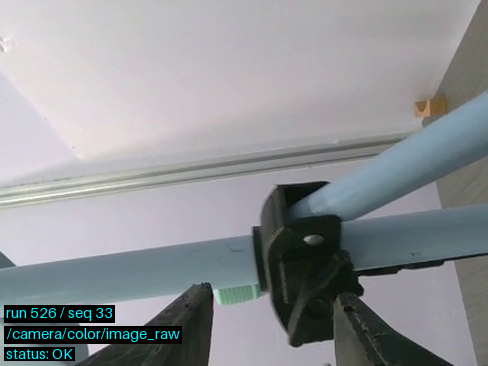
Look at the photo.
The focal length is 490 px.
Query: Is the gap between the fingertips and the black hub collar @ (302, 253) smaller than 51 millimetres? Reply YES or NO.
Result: YES
